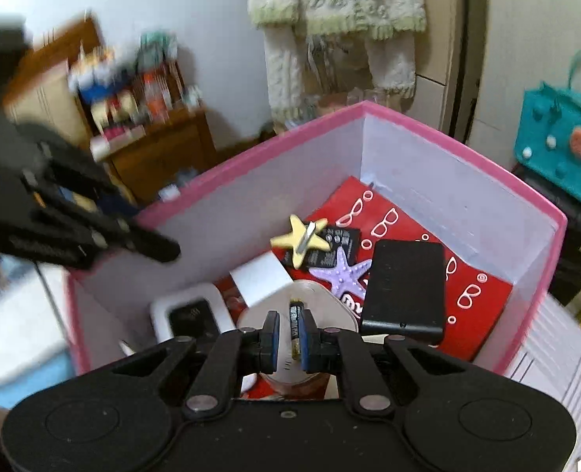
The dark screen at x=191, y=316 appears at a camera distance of 21.6 centimeters.
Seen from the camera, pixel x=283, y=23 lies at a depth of 67.2 centimeters.
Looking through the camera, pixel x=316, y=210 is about 29.9 centimeters away.
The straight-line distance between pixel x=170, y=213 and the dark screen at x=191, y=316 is 8.2 centimeters.
